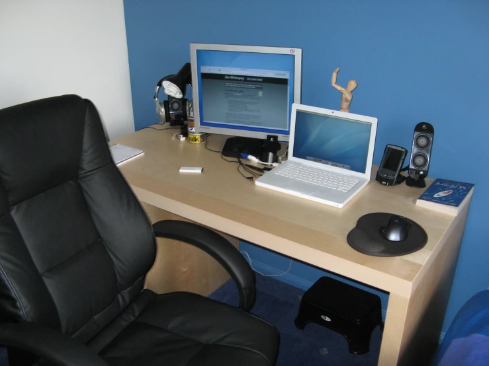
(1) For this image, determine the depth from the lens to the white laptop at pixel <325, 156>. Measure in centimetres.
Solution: 216.9 centimetres
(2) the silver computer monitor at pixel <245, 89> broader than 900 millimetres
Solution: no
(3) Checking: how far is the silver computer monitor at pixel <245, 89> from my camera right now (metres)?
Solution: 2.267 metres
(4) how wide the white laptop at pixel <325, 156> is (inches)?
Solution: 13.1 inches
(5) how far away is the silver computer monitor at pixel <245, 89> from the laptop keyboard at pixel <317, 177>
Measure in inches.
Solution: 15.2 inches
